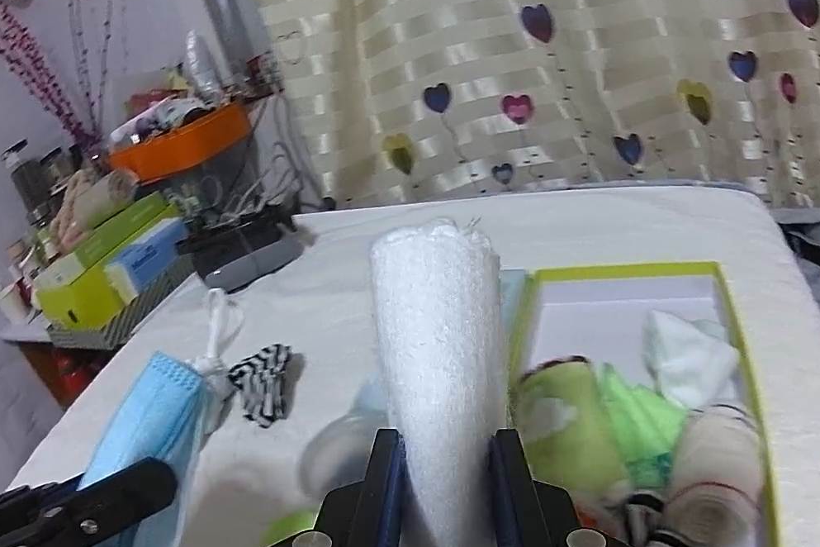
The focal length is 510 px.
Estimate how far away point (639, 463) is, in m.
0.244
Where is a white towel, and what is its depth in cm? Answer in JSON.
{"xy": [437, 273], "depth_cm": 12.9}
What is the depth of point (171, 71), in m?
0.852
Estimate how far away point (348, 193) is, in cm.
79.7
